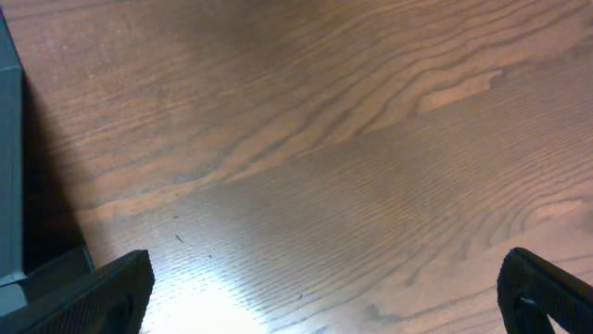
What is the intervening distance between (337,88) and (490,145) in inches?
7.89

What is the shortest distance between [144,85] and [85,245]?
6.24 inches

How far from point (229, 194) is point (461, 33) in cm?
32.0

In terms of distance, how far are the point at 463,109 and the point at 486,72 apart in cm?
5.5

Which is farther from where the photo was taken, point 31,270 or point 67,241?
point 67,241

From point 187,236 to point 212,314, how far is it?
0.08 metres

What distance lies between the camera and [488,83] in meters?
0.35

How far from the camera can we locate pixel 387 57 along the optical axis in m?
0.33

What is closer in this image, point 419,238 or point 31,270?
point 31,270

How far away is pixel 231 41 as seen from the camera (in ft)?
0.98

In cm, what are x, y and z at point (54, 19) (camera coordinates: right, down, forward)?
(-21.5, -13.1, 26.8)

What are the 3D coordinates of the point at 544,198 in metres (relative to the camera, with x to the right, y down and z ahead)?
(0.314, 0.040, 0.373)

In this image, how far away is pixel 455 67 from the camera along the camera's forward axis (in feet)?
1.13

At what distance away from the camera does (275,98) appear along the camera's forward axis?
30.7 centimetres

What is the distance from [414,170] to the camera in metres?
0.34

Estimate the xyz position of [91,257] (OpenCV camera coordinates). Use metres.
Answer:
(-0.190, 0.086, 0.279)

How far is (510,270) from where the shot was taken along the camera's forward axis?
8.4cm

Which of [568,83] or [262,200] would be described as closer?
[262,200]

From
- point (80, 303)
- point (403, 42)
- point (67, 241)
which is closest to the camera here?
point (80, 303)

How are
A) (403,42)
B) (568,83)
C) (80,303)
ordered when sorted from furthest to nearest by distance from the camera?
(568,83) → (403,42) → (80,303)

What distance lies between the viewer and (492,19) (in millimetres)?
354

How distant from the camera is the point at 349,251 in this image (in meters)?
0.33

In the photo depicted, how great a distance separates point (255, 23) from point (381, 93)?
151 mm
